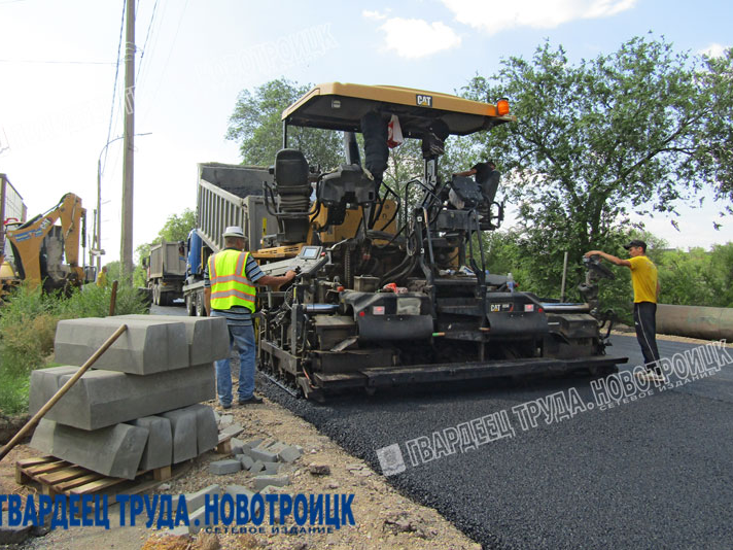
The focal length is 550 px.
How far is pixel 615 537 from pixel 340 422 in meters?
2.01

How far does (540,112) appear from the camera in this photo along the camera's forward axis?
44.6ft

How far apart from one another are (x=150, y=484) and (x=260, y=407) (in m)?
1.73

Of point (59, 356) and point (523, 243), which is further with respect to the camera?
point (523, 243)

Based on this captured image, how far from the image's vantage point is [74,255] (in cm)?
1139

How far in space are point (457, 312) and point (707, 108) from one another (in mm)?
11033

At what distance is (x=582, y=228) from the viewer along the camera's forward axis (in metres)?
13.4

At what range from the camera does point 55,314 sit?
7838 mm

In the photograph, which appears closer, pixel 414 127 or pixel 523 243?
pixel 414 127

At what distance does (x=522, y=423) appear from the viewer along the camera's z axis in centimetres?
401

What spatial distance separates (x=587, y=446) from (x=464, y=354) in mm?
1907

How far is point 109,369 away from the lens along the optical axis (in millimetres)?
3014

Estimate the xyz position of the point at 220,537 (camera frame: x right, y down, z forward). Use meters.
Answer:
(-0.64, 1.15, 2.42)

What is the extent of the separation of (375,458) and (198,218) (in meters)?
7.93

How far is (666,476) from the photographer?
3.08m

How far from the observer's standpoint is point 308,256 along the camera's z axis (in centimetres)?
510

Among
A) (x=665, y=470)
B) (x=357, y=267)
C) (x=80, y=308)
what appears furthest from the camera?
(x=80, y=308)

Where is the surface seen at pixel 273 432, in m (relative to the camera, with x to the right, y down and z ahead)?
(-0.67, 1.12, 3.96)

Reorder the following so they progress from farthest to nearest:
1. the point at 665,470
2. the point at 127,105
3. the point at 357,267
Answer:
the point at 127,105 → the point at 357,267 → the point at 665,470

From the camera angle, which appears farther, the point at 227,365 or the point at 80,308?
the point at 80,308

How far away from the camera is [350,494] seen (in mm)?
2884

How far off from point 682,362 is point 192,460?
6.52 metres

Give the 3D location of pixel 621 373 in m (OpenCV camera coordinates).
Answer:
(2.66, 1.03, 5.89)
